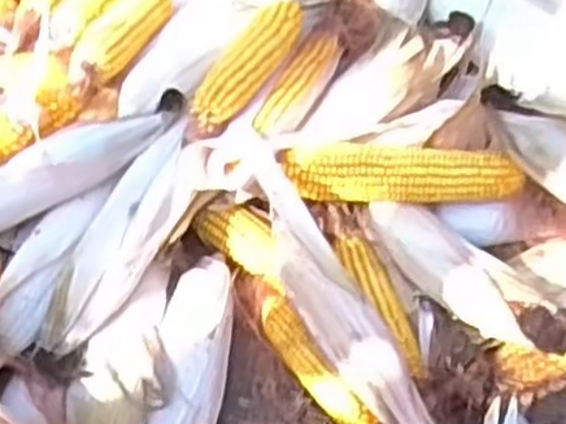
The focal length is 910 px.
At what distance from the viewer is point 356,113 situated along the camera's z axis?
800 mm

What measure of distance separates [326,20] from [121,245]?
0.968ft

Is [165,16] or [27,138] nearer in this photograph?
[27,138]

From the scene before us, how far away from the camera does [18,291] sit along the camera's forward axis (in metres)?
0.707

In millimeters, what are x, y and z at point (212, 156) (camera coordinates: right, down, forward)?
(-59, -46, 758)

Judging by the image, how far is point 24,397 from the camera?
2.213 feet

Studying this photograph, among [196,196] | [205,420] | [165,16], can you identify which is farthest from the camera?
[165,16]

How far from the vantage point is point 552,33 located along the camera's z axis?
0.942 metres

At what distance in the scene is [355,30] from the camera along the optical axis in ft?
2.817

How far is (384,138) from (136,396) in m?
0.306

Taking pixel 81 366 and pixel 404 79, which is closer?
pixel 81 366

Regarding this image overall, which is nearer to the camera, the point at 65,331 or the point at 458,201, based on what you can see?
the point at 65,331

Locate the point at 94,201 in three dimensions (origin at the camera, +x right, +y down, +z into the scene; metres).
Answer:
(-0.160, -0.009, 0.766)

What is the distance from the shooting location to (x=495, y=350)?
2.347 ft

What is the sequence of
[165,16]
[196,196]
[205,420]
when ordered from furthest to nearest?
[165,16] → [196,196] → [205,420]

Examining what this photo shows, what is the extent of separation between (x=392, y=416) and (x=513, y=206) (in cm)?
22.5

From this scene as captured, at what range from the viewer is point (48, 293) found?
0.714 meters

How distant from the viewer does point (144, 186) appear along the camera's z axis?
742 mm

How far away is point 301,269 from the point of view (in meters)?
0.730

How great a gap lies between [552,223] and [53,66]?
0.456m

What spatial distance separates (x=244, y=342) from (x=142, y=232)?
0.426 feet

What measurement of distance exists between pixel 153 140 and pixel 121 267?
4.57 inches

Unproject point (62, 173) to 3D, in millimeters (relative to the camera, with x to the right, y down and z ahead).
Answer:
(-183, -32, 749)
